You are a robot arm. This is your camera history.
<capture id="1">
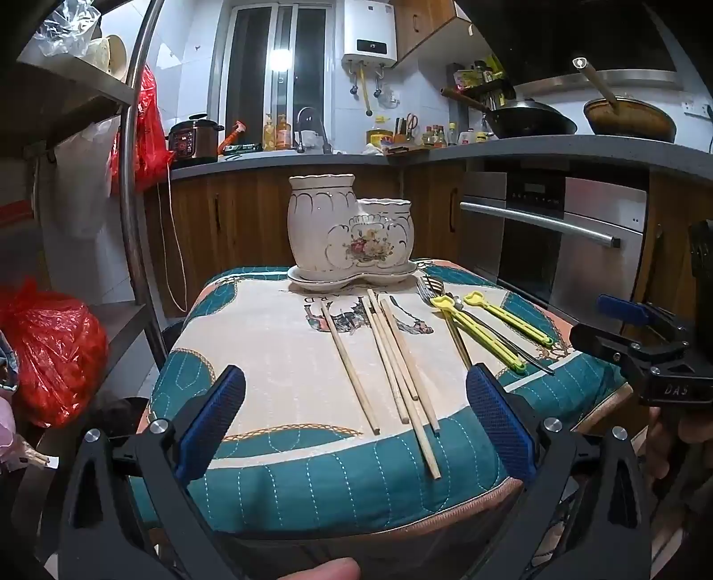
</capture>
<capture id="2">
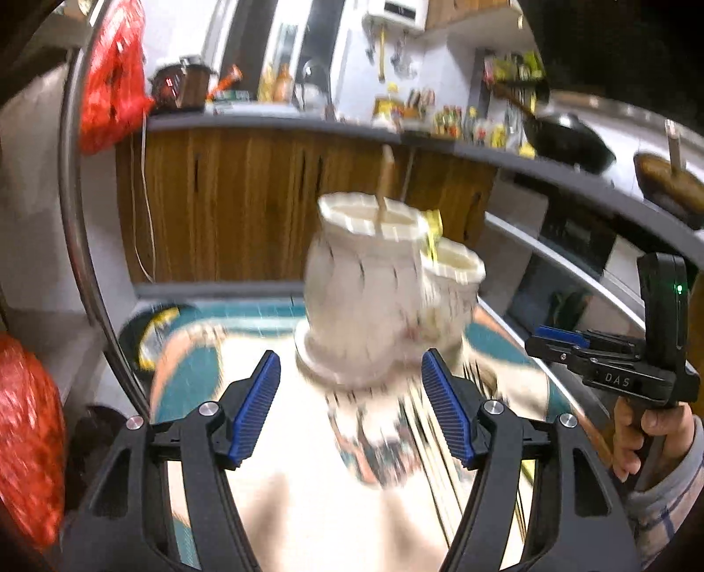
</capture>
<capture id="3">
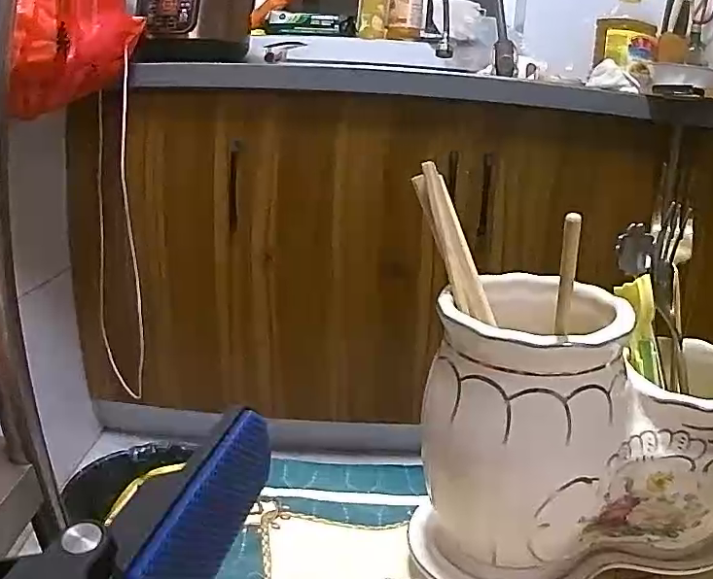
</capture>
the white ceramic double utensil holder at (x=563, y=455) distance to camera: 218 millimeters.
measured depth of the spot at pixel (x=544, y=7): 1450 millimeters.
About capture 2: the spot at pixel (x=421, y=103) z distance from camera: 1208 millimeters.
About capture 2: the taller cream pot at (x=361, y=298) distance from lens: 187 millimeters.
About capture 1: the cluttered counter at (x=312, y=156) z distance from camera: 1051 millimeters.
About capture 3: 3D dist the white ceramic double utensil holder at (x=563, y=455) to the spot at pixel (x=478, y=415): 37 millimeters.
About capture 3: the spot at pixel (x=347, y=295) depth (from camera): 1142 millimeters.
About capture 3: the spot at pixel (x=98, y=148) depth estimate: 1080 millimeters.
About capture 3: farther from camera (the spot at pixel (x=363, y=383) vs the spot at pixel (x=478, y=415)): The spot at pixel (x=363, y=383).
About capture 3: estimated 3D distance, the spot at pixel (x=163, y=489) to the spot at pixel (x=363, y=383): 1121 millimeters.
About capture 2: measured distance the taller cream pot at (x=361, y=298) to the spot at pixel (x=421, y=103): 1509 millimeters.
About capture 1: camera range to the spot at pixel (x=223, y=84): 1321 millimeters.
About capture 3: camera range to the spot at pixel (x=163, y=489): 93 millimeters.
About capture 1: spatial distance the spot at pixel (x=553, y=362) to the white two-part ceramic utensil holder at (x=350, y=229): 269 millimeters.
